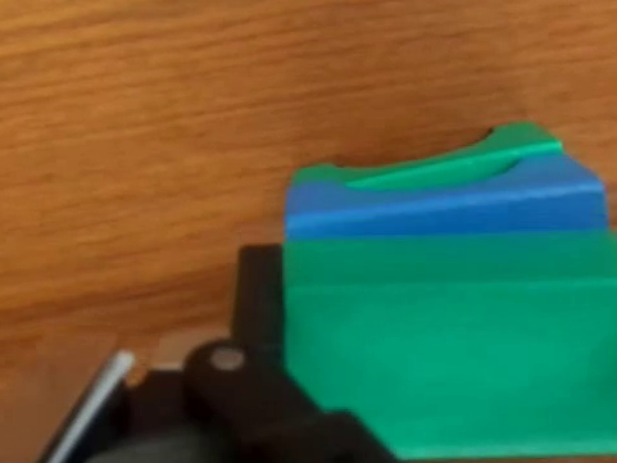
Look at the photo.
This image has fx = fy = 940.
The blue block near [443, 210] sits 18.0 cm from the camera.
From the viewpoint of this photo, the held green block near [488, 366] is 14.5 cm away.
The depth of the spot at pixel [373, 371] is 14.6 cm.
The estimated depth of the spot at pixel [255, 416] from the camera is 10.7 cm.
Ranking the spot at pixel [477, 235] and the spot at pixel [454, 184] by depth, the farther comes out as the spot at pixel [454, 184].
